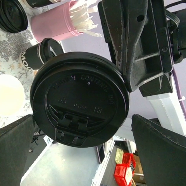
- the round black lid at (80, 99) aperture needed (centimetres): 8.1
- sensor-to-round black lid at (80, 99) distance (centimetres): 13.4
